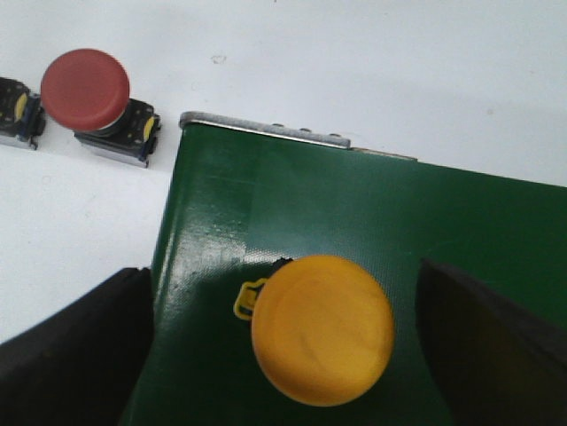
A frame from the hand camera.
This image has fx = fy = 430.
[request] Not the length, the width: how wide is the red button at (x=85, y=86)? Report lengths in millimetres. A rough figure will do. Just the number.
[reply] 37
